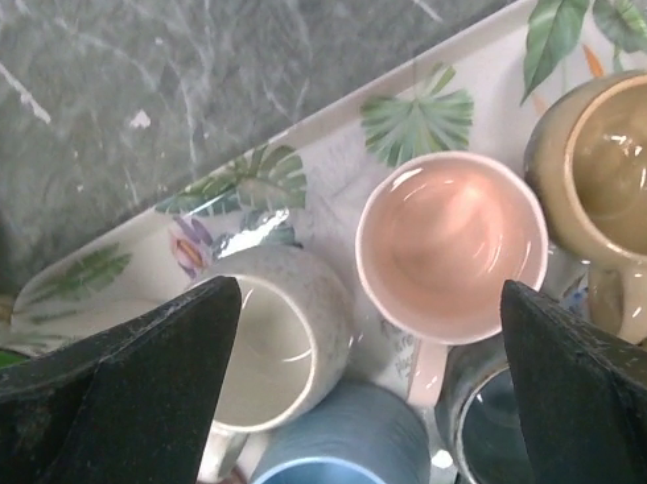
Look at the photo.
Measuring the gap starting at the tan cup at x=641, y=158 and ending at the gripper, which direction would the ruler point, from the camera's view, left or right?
left
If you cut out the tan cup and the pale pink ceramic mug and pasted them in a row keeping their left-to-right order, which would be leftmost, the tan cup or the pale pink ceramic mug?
the pale pink ceramic mug
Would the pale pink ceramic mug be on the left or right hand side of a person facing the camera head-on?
left
